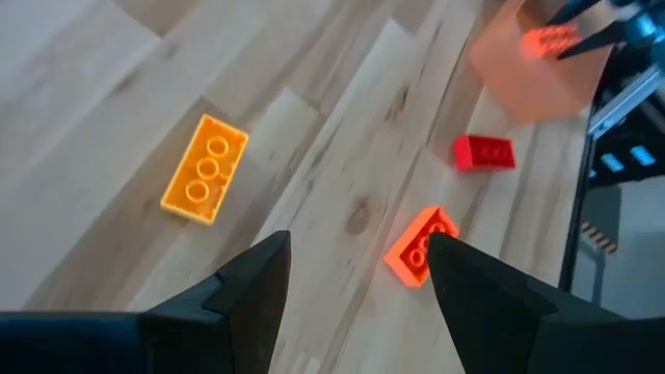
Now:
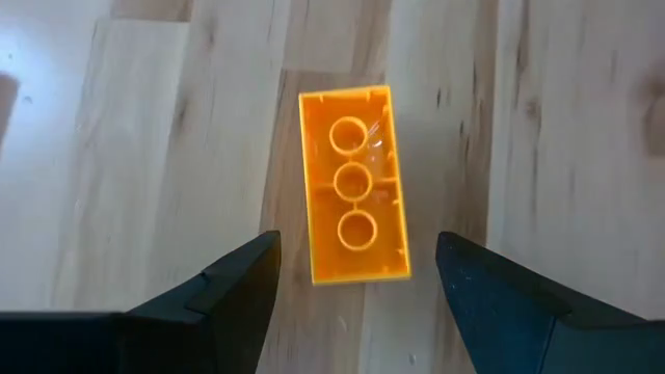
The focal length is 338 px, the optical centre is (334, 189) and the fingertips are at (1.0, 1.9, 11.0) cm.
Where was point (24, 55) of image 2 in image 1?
out of view
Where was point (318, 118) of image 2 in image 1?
[207, 130]
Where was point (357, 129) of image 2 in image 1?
[223, 146]
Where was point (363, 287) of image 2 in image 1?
[183, 224]
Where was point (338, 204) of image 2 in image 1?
[194, 174]
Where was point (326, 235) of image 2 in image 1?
[180, 186]
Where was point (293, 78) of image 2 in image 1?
[205, 104]
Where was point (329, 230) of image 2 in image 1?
[182, 184]
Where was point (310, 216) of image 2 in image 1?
[178, 172]
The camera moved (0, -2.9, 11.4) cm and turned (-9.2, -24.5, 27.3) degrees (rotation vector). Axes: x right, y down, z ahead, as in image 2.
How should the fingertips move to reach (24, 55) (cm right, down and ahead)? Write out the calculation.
Same point in image 1: out of view, so can't triangulate
Depth ≈ 15.2 cm
Right of the camera ≈ -14.1 cm
Down from the camera ≈ -6.1 cm
From the fingertips = (right, down, depth) - fingertips = (-14.1, -6.1, 15.2) - (1.0, 1.9, 11.0) = (-15.1, -8.0, 4.2) cm
Between the fingers? no
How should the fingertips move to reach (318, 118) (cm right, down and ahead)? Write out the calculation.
Same point in image 1: (207, 130)
Lens distortion: small
With the camera's turn undone = (207, 130) rotated by (9.2, 24.5, -27.3) degrees = (326, 110)
Disparity in x = 326 - 318 = 8 px, too small to triangulate
Depth ≈ 11.6 cm
Right of the camera = (x - centre x) * depth / focal length = (318 - 334) * 11.6 / 338 = -0.5 cm
Down from the camera = (y - centre y) * depth / focal length = (118 - 189) * 11.6 / 338 = -2.4 cm
From the fingertips = (right, down, depth) - fingertips = (-0.5, -2.4, 11.6) - (1.0, 1.9, 11.0) = (-1.5, -4.3, 0.6) cm
Between the fingers? no
